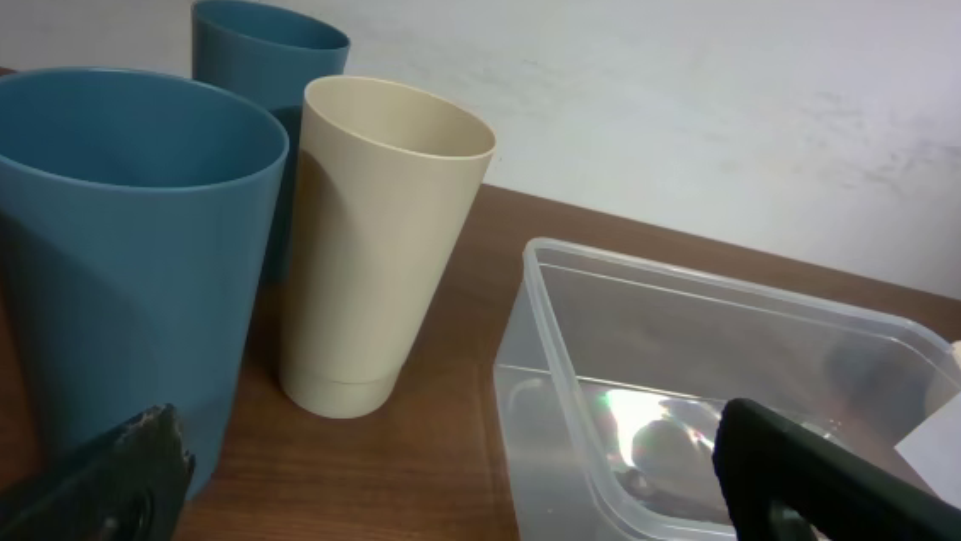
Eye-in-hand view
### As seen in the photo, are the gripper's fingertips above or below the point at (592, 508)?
Above.

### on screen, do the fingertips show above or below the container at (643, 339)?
Below.

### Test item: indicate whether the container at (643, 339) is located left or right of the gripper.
Right.

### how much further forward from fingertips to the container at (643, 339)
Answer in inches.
9.3 in.

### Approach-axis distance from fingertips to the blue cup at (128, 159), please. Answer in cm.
13.3 cm.

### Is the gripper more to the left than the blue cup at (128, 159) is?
No.

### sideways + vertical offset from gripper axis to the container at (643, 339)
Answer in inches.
Right: 5.0 in and down: 6.1 in.

